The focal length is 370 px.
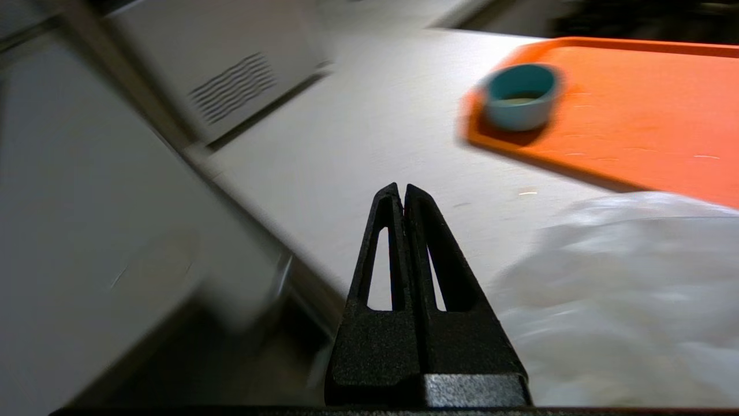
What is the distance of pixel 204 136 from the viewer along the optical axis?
0.724 metres

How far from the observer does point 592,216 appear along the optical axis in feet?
1.386

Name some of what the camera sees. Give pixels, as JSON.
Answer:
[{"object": "orange tray", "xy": [635, 116]}, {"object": "white bag", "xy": [623, 301]}, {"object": "teal bowl", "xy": [519, 95]}]

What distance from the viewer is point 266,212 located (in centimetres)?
57.3

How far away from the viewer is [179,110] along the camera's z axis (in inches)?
26.50

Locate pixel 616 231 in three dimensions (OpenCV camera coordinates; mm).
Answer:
(261, 25, 396)

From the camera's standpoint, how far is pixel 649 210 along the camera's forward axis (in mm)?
401

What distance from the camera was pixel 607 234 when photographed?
0.397 m

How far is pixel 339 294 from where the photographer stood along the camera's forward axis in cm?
42.8

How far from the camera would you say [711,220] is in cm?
36.3
